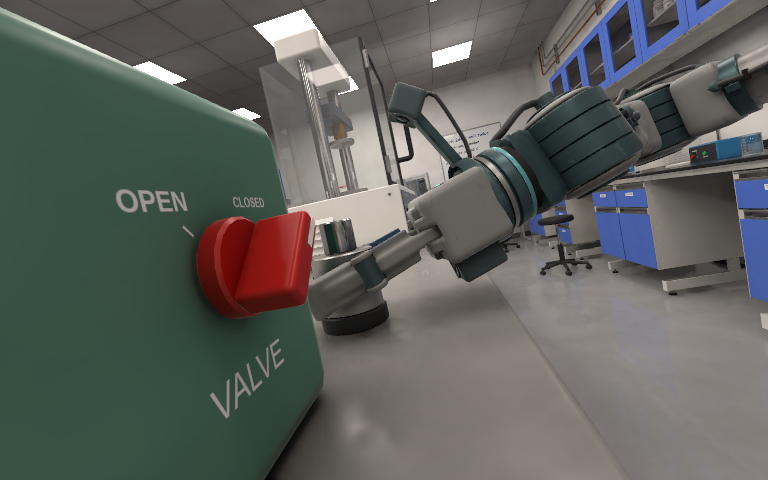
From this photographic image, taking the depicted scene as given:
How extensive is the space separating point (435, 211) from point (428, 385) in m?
0.11

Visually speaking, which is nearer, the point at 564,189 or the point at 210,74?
the point at 564,189

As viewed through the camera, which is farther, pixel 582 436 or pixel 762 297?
pixel 762 297

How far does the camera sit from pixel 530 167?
0.23m

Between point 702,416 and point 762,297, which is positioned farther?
point 762,297

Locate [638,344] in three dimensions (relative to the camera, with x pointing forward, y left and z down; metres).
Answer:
(1.779, -1.326, 0.545)

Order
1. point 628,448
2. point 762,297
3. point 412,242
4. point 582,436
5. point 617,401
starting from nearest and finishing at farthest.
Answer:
point 582,436
point 412,242
point 628,448
point 617,401
point 762,297

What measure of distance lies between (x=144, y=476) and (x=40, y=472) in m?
0.02

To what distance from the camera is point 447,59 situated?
17.212ft

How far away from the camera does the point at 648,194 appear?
2.26 meters

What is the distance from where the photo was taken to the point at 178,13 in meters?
3.06

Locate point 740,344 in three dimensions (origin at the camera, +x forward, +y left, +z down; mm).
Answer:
(1590, -1660, 487)

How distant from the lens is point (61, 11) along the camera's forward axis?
2757 millimetres

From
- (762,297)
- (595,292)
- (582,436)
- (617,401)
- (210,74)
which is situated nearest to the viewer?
(582,436)

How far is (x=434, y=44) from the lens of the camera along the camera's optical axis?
4677 mm

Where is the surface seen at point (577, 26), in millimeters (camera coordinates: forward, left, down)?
(4247, -2407, -2655)

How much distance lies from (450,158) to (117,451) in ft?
0.78

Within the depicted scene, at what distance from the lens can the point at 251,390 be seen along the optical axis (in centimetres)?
10.3

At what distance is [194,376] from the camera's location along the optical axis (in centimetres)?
8.3

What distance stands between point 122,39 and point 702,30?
468.7cm

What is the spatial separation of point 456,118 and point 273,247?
690.7 cm

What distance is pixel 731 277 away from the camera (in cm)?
223.5

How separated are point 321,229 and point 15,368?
0.20 meters
